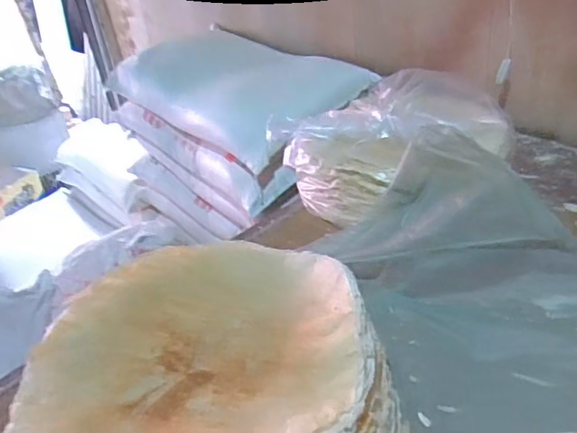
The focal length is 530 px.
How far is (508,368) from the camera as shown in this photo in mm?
639

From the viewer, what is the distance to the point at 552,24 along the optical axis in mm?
1041

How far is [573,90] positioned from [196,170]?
3.314ft

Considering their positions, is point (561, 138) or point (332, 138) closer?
point (332, 138)

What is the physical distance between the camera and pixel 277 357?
0.538 m

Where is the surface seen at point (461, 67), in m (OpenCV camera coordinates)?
(0.403, -0.346, 1.206)

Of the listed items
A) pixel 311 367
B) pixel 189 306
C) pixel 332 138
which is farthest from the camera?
pixel 332 138

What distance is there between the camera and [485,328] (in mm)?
696

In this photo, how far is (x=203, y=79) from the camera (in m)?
1.582

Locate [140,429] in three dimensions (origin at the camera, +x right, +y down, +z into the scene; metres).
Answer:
(-0.132, 0.191, 0.484)

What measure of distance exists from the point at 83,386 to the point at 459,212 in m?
0.518

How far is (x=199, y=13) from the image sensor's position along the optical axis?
2.082m

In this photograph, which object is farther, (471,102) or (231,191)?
(231,191)

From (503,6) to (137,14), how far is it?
181.1 centimetres

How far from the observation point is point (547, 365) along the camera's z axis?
63.2 cm

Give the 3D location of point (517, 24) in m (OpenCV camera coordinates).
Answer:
(0.480, -0.403, 1.081)

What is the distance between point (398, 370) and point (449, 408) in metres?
0.075

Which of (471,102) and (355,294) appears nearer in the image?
(355,294)

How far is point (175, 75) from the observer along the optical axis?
1.643 m

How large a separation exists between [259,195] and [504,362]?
0.783m

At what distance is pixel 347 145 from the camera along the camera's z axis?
95.4 cm

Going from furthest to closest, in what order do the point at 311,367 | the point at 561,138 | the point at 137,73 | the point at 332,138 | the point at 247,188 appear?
the point at 137,73 > the point at 247,188 > the point at 561,138 > the point at 332,138 > the point at 311,367

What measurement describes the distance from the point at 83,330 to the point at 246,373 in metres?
0.203
